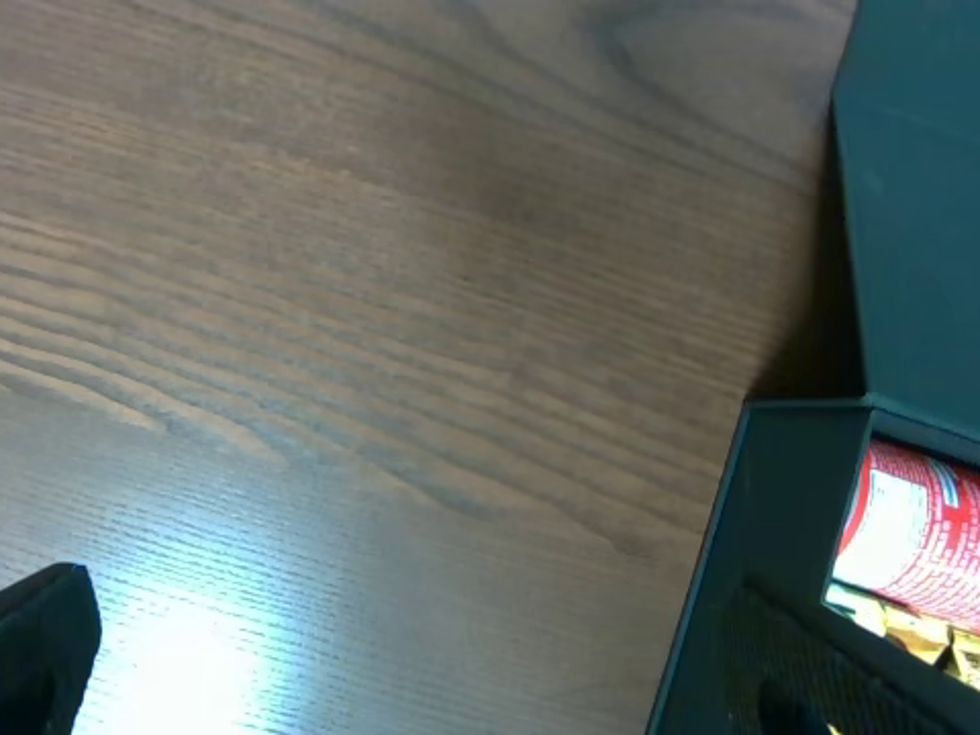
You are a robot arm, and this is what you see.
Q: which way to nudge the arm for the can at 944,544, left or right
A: right
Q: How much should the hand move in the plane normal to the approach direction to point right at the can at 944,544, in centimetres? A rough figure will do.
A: right 21; down 10
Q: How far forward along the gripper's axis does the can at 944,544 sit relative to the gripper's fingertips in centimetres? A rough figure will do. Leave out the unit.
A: 13
